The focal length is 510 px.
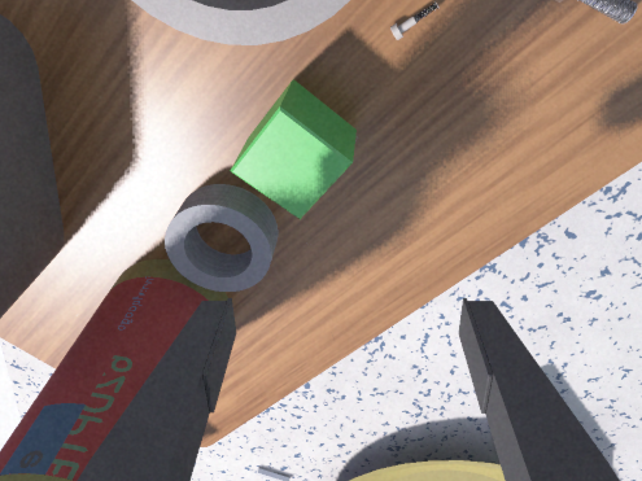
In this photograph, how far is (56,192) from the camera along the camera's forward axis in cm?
25.3

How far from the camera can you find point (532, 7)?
7.30 inches

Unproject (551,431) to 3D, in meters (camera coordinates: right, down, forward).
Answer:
(0.056, 0.046, 0.122)

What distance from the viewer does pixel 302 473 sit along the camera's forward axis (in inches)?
14.77

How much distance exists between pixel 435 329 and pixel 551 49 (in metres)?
0.15

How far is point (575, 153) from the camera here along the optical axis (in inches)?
8.49

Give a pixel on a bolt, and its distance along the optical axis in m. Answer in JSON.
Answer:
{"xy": [411, 21], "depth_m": 0.189}

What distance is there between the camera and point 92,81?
220mm

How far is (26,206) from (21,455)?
10.5cm

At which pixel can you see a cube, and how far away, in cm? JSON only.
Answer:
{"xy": [296, 151], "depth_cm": 19.1}

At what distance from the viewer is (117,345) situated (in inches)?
8.73

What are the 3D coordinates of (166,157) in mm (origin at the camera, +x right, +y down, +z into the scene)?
(-71, -38, 237)

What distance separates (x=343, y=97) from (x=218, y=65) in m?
0.05

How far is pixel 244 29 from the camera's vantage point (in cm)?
15.5

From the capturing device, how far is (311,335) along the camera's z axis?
0.29 m

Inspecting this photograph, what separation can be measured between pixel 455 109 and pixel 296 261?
109 millimetres

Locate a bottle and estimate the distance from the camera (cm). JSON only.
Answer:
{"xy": [79, 405], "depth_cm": 19.7}
